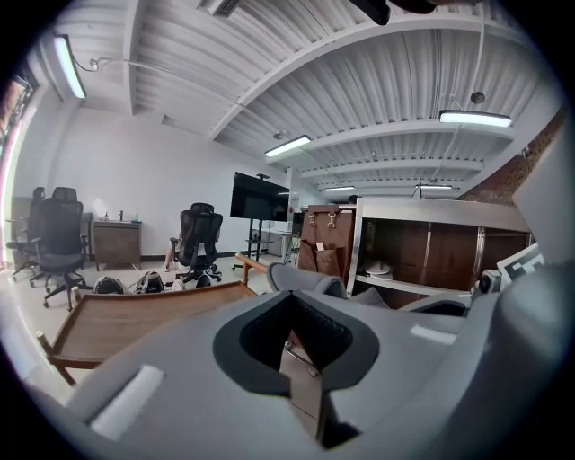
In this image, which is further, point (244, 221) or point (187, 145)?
point (244, 221)

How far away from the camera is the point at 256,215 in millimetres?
2271

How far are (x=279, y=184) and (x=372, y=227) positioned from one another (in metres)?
3.760

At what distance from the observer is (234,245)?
3198 mm

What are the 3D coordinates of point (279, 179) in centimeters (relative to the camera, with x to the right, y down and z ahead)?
(-24.9, -150.8, 420.3)

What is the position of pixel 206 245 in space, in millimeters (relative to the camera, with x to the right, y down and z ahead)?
(-1002, 242, 1513)

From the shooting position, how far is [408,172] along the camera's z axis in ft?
10.175

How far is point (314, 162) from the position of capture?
150.91 inches

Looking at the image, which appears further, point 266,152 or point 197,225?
point 266,152

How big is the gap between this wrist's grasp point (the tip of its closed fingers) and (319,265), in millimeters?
498

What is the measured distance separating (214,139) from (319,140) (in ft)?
7.721

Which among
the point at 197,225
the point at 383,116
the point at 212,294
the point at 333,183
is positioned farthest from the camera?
the point at 333,183

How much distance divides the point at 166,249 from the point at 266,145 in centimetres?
320.8

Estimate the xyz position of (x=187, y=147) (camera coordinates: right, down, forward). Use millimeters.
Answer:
(-2019, -1582, 2131)

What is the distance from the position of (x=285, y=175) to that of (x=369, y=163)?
263.2 centimetres

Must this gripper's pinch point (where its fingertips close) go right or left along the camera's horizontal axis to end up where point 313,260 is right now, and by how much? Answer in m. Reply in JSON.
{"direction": "right", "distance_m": 0.107}

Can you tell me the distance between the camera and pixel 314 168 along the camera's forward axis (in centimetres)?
426.7

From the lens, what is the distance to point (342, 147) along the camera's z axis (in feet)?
9.360

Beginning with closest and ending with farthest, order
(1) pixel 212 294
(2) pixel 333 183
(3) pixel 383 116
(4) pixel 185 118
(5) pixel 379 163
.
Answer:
(1) pixel 212 294
(3) pixel 383 116
(4) pixel 185 118
(5) pixel 379 163
(2) pixel 333 183

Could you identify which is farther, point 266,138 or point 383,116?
point 266,138

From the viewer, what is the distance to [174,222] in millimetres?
2130

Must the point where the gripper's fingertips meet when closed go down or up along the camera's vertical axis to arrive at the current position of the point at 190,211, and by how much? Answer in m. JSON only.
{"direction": "up", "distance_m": 0.219}

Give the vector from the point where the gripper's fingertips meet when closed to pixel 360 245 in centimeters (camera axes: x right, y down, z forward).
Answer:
(29.2, 2.7, 40.3)

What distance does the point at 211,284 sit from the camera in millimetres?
1073

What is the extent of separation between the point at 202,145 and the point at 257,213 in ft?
6.500

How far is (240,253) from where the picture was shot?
0.612 m

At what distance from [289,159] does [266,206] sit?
7.200 feet
